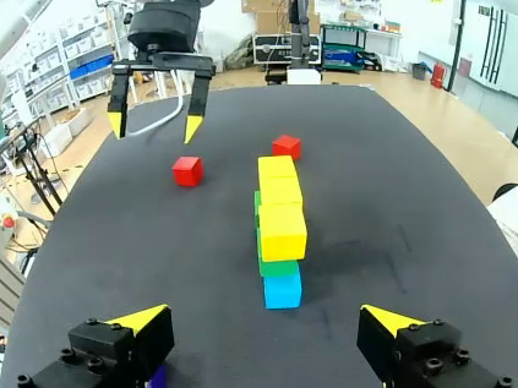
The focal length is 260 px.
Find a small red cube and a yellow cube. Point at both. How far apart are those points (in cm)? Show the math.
Small red cube: pixel (189, 167), depth ~ 32.4 cm
Yellow cube: pixel (282, 222), depth ~ 17.5 cm
Difference across the image ~ 13.8 cm
Depth difference = 32.4 - 17.5 = 14.9 cm
Distance = sqrt(difference across the image**2 + depth difference**2) = sqrt(13.8**2 + 14.9**2) = 20.3 cm
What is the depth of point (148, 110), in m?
0.56
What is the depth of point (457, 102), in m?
2.80
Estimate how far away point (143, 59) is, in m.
0.24
